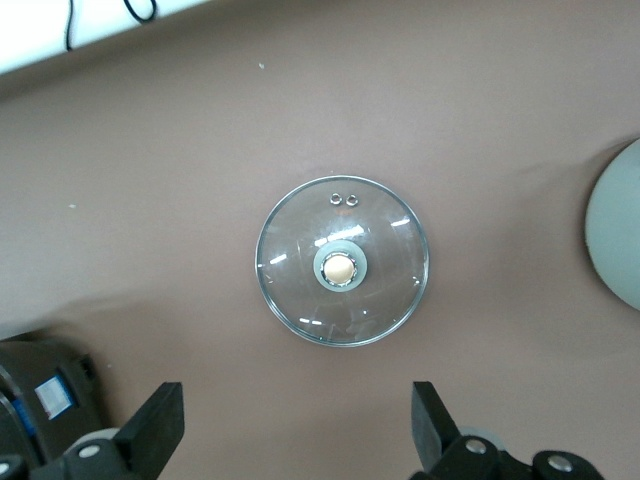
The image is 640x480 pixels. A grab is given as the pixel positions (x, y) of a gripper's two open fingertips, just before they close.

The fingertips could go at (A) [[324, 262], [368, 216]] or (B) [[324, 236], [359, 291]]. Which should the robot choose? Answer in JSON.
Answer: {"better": "B", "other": "finger_hits_object"}

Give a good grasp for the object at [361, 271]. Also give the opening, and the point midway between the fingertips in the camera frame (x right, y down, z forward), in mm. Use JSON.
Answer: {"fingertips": [[322, 240], [355, 291]], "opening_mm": 82, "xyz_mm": [21, 29, 525]}

